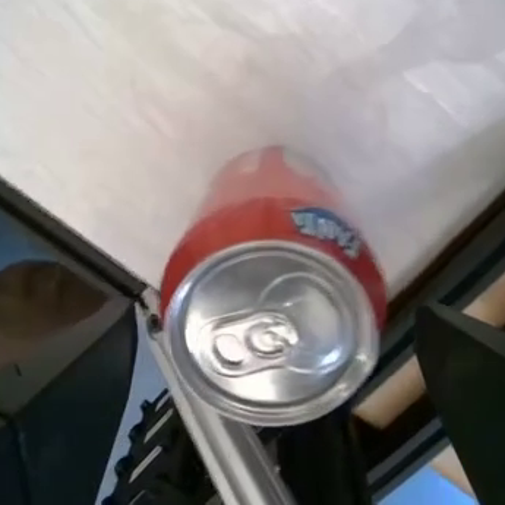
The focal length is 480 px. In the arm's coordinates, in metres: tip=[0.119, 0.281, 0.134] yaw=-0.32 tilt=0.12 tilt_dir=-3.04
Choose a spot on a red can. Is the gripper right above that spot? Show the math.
Red can: pixel (270, 308)
Where the gripper would land: (292, 287)
Gap right in the image ≈ -0.005 m
Gap up in the image ≈ -0.006 m
Image right, in the arm's axes = (cos(yaw), sin(yaw)) = (cos(-0.32), sin(-0.32)) = (0.949, -0.315)
Image up, in the arm's axes = (-sin(yaw), cos(yaw)) = (0.315, 0.949)
Move = gap right × image right + gap up × image up = -0.005 × (0.949, -0.315) + (-0.006) × (0.315, 0.949) = (-0.007, -0.004) m
Goal = tip + move = (0.119, 0.281) + (-0.007, -0.004) = (0.112, 0.277) m
Distance to move = √((-0.007)² + (-0.004)²) = 0.008 m
Lined up (within 0.02 m)? 0.008 < 0.02, so yes
